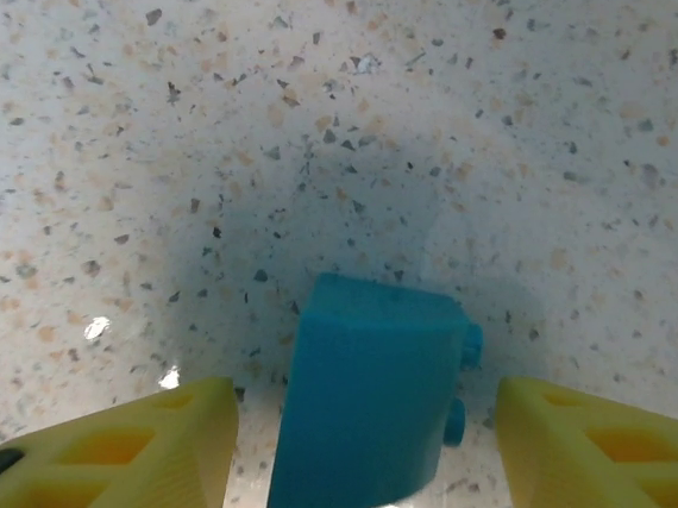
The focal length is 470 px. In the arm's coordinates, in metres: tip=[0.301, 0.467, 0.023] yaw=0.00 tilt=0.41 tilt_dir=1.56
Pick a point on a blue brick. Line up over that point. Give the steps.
Blue brick: at (365, 407)
Going straight down, the gripper lands at: (365, 400)
Gap right in the image ≈ 0.000 m
Gap up in the image ≈ 0.009 m
Image right, in the arm's axes = (cos(yaw), sin(yaw)) = (cos(0.00), sin(0.00)) = (1.000, 0.000)
Image up, in the arm's axes = (-sin(yaw), cos(yaw)) = (0.000, 1.000)
Move = gap right × image right + gap up × image up = 0.000 × (1.000, 0.000) + 0.009 × (0.000, 1.000) = (0.000, 0.009) m
Target = tip + move = (0.301, 0.467) + (0.000, 0.009) = (0.301, 0.476) m
Distance to move = √(0.000² + 0.009²) = 0.009 m
Lined up before moving (within 0.02 m)? 0.009 < 0.02, so yes
